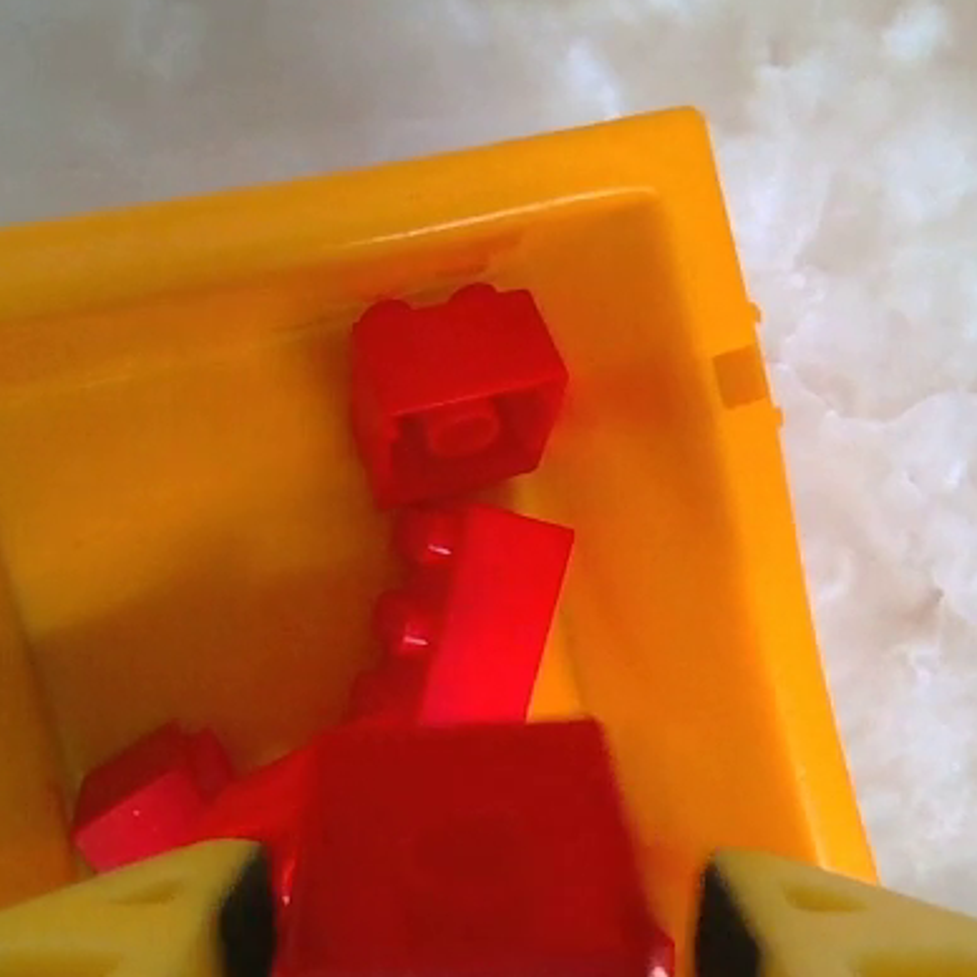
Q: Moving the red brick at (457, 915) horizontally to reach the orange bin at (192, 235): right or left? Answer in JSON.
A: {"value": "left"}
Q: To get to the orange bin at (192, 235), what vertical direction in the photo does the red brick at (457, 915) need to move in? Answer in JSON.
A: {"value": "up"}
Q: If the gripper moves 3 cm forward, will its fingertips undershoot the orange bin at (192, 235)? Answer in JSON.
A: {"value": true}
